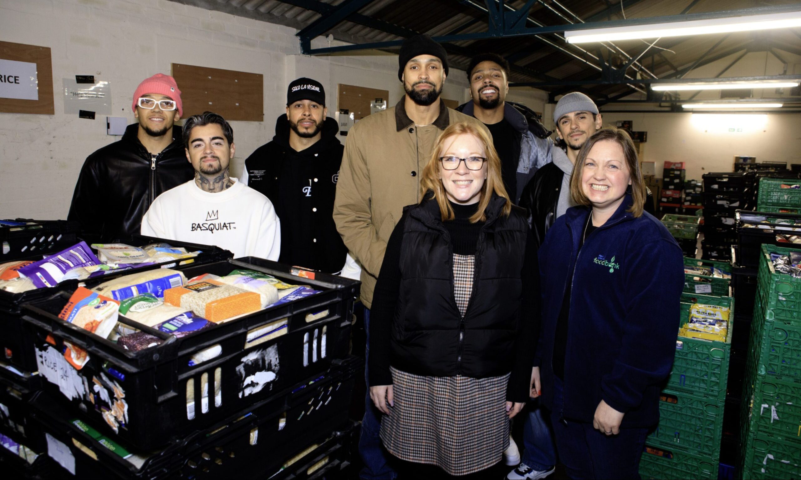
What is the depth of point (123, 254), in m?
1.723
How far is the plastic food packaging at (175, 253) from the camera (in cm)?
181.5
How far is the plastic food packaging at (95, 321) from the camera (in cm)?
118.2
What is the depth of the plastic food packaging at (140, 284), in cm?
143.1
